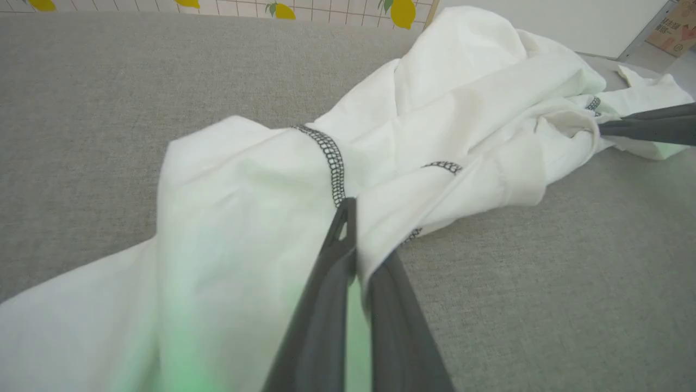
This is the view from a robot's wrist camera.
**Question:** What's the range from the camera to the white wall at 544,22?
(A) 1664 millimetres
(B) 2695 millimetres
(C) 1027 millimetres
**Answer:** (C) 1027 millimetres

**Question:** does the point at 117,63 sit closer to the lens than the point at 248,162 does
(A) Yes
(B) No
**Answer:** (B) No

**Question:** Check whether the point at 631,118 lies at a greater depth than the point at 451,242.
(A) Yes
(B) No
**Answer:** (A) Yes

**Question:** i need the depth for the point at 532,17
(A) 1892 millimetres
(B) 534 millimetres
(C) 1005 millimetres
**Answer:** (C) 1005 millimetres

**Question:** hey which is further back, the point at 242,65 or the point at 50,255
(A) the point at 242,65
(B) the point at 50,255
**Answer:** (A) the point at 242,65

**Question:** Compute the norm of the vector from the white wall at 544,22 to the point at 242,65.
(A) 1316 millimetres
(B) 2131 millimetres
(C) 812 millimetres
**Answer:** (A) 1316 millimetres

**Question:** dist the point at 532,17 to the point at 631,118?
(A) 1112 millimetres
(B) 517 millimetres
**Answer:** (A) 1112 millimetres

